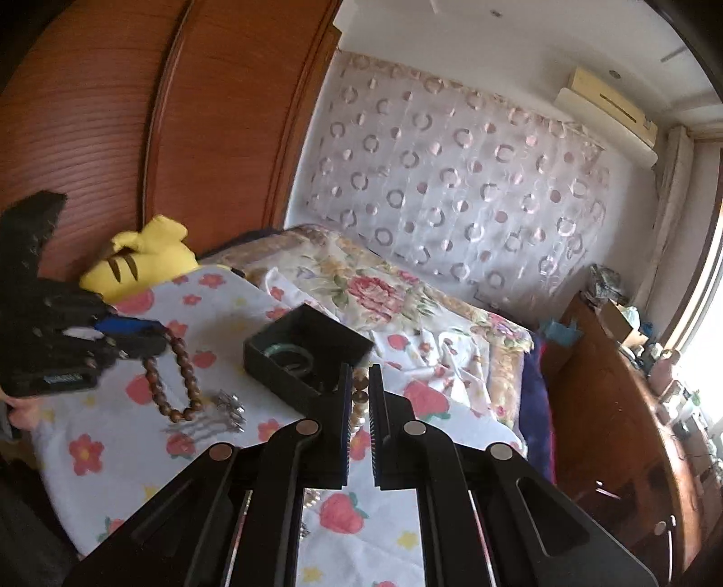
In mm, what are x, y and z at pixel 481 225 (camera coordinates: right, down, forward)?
(885, -574, 1835)

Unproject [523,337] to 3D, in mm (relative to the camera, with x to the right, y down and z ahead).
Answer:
(798, 162, 1194)

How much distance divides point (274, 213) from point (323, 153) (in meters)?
1.025

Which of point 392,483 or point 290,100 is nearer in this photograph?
point 392,483

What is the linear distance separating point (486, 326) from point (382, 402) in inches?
50.93

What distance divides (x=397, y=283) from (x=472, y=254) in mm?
931

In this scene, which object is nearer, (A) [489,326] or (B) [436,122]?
(A) [489,326]

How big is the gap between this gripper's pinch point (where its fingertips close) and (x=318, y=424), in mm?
50

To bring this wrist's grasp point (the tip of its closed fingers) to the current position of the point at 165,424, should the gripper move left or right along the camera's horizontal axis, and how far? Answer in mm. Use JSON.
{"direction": "left", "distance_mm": 228}

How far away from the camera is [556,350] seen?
1467 millimetres

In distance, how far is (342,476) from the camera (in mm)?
67

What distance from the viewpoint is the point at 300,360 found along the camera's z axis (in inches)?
15.33

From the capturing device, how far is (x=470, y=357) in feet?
3.295

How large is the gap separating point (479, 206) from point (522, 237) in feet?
1.277

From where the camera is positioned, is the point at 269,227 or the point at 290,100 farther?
the point at 269,227

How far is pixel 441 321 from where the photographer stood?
1176mm

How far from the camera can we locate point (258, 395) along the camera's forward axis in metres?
0.329

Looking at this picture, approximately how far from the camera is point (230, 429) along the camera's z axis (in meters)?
0.276

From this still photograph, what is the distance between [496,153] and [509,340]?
4.342 ft

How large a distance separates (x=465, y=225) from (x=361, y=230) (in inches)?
32.48

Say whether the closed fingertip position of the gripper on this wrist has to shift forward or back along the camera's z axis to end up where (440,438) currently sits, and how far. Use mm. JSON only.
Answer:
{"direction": "back", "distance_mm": 57}

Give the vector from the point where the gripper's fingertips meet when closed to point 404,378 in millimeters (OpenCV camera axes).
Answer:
(70, 83, 306)

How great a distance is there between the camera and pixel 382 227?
7.010 feet

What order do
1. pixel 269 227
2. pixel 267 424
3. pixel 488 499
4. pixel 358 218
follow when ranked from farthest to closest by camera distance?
pixel 358 218
pixel 269 227
pixel 267 424
pixel 488 499

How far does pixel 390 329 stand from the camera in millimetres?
1010

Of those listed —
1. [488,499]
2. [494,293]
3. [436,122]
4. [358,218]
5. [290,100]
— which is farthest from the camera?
[358,218]

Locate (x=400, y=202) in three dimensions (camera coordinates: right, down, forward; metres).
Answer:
(0.302, -0.769, 2.002)
